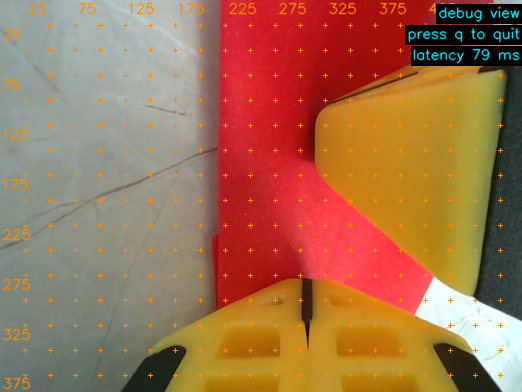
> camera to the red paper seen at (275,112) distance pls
The red paper seen at (275,112) sits about 7.5 centimetres away.
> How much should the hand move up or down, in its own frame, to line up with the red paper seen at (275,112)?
Nudge it 4.6 centimetres up.
